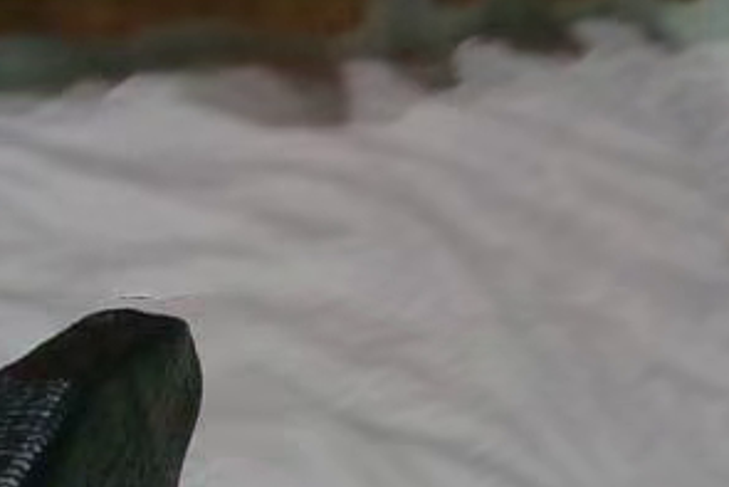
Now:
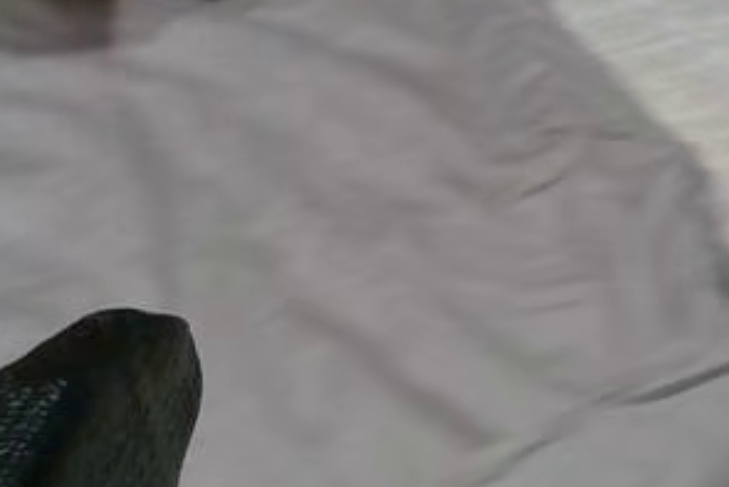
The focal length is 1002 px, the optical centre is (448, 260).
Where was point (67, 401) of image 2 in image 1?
on the gripper
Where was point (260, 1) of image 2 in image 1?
[482, 93]
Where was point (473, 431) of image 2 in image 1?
out of view
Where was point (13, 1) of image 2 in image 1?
[247, 76]
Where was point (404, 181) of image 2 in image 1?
[703, 263]
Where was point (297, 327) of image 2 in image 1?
[672, 387]
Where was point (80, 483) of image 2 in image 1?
on the gripper
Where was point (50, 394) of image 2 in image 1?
on the gripper
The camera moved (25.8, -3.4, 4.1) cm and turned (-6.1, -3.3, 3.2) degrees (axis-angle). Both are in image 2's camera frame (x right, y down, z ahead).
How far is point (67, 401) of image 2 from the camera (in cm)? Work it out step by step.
Match in image 1: it moves with the camera, so can't triangulate
Depth: about 7.5 cm
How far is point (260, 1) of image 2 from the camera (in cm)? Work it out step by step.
Match in image 1: (482, 93)
Lens distortion: small
Without the rotation = (482, 93) rotated by (6.1, 3.3, -3.2) degrees = (529, -23)
Shift in x = 529 - 260 = 269 px
Pixels from centre = 529 - 448 = 81 px
Depth = (focal length * move right - pixels from centre * move ahead) / shift = (1002 * 25.8 - 81 * 4.1) / 269 = (25851.6 - 332.1) / 269 = 25519.5 / 269 = 94.9 cm
